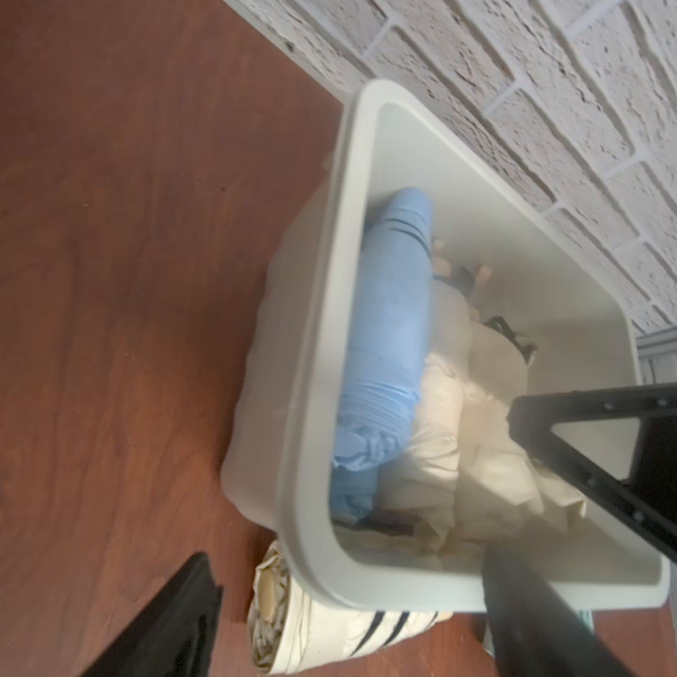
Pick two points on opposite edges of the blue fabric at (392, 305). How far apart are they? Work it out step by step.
Physical size ≈ 17.5 cm
Endpoints: (364, 514), (409, 188)
Apparent size = √((409 - 364)² + (514 - 188)²) = 329 px
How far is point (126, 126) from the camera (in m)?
0.26
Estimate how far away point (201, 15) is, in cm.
31.7
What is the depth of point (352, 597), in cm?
11.5
